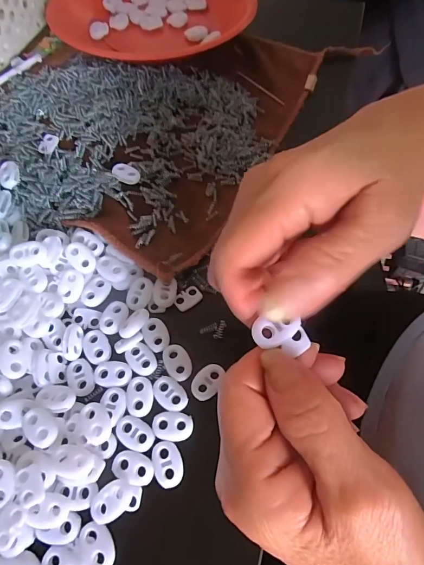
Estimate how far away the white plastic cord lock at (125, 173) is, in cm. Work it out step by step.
Opposite edges: (112, 168), (140, 179)
Actual size ≈ 2.4 cm
Size in the image = √((140 - 112)² + (179 - 168)²) = 30 px
Focal length ≈ 370 px
Distance = focal length · actual size / size in the image = 370 · 2.4 / 30 = 29.6 cm
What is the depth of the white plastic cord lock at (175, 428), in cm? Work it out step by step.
Opposite edges: (151, 427), (193, 427)
Actual size ≈ 2.3 cm
Size in the image = 193 - 151 = 42 px
Distance = focal length · actual size / size in the image = 370 · 2.3 / 42 = 20.3 cm
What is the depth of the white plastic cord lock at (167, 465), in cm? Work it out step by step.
Opposite edges: (163, 441), (172, 488)
Actual size ≈ 2.6 cm
Size in the image = √((172 - 163)² + (488 - 441)²) = 48 px
Distance = focal length · actual size / size in the image = 370 · 2.6 / 48 = 20.0 cm
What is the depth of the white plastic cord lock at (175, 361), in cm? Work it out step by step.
Opposite edges: (177, 344), (177, 381)
Actual size ≈ 2.2 cm
Size in the image = 381 - 344 = 37 px
Distance = focal length · actual size / size in the image = 370 · 2.2 / 37 = 22.0 cm
